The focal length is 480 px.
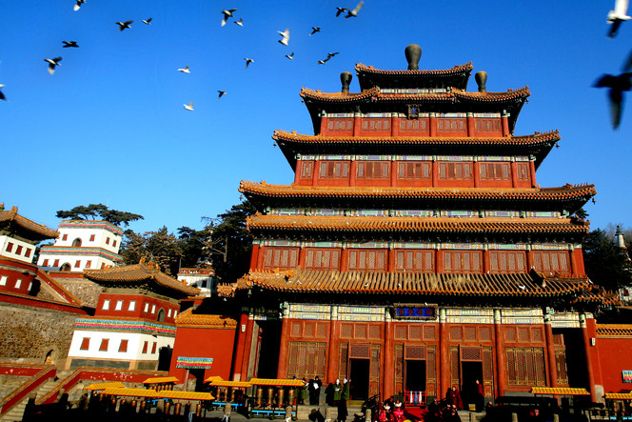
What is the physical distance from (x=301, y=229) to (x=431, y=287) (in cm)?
805

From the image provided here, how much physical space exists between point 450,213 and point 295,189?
30.8 feet

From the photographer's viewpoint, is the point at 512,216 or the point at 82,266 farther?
the point at 82,266

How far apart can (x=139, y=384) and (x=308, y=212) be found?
1504 cm

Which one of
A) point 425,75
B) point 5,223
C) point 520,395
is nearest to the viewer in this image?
point 520,395

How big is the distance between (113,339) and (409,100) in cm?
2516

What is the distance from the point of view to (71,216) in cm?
8284

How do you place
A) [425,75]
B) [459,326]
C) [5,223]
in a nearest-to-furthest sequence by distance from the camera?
1. [459,326]
2. [425,75]
3. [5,223]

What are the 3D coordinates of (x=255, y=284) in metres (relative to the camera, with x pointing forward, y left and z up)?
(24.71, 2.83, -3.55)

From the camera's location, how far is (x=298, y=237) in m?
28.2

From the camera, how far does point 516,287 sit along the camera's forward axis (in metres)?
23.4

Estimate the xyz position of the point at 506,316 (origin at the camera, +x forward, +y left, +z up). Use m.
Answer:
(23.67, -9.74, -5.34)

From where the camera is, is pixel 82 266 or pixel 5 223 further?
pixel 82 266

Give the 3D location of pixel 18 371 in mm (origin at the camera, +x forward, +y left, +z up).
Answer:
(30362, 16414, -8865)

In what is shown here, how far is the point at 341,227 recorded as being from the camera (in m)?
26.9

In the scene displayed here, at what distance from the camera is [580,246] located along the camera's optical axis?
25227 mm

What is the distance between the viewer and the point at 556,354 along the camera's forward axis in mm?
23942

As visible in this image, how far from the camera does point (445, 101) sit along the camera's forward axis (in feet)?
98.7

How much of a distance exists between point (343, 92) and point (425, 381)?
1899cm

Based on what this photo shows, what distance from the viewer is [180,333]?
28021 mm

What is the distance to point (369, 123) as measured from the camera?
31429mm

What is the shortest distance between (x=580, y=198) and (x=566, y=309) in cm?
623

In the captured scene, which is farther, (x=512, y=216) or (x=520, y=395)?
(x=512, y=216)
